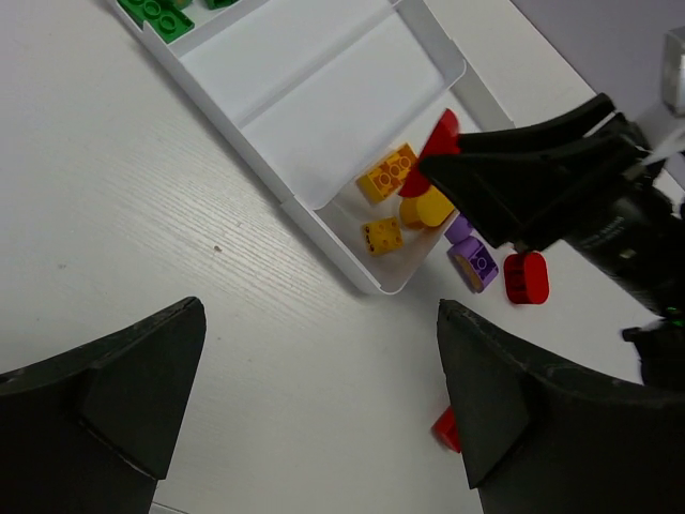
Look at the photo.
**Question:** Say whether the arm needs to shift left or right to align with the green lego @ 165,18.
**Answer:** Left.

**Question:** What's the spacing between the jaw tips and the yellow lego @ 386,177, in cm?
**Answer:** 30.5 cm.

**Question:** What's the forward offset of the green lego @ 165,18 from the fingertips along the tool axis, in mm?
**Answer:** 308 mm.

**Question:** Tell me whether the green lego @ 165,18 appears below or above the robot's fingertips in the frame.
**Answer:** Above.

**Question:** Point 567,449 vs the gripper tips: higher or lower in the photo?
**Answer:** Lower.

